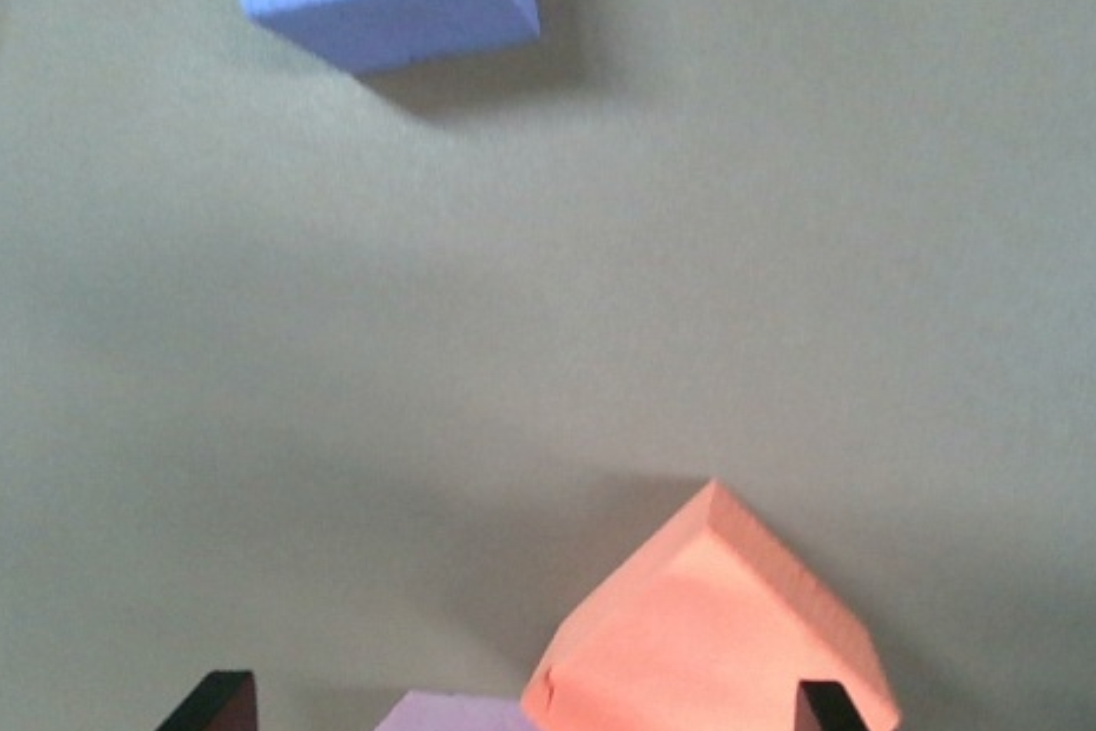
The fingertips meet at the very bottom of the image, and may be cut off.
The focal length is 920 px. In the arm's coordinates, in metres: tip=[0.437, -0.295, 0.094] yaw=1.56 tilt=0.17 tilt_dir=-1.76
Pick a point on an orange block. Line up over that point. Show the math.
Orange block: at (663, 687)
Where the gripper would land: (573, 641)
Error right in the image ≈ 0.020 m
Error up in the image ≈ -0.010 m
Image right, in the arm's axes = (cos(yaw), sin(yaw)) = (cos(1.56), sin(1.56)) = (0.011, 1.000)
Image up, in the arm's axes = (-sin(yaw), cos(yaw)) = (-1.000, 0.011)
Move = error right × image right + error up × image up = 0.020 × (0.011, 1.000) + (-0.010) × (-1.000, 0.011) = (0.010, 0.020) m
Goal = tip + move = (0.437, -0.295) + (0.010, 0.020) = (0.447, -0.275) m
Length of the move = √(0.010² + 0.020²) = 0.022 m
Lined up already (within 0.02 m)? 0.022 ≥ 0.02, so no
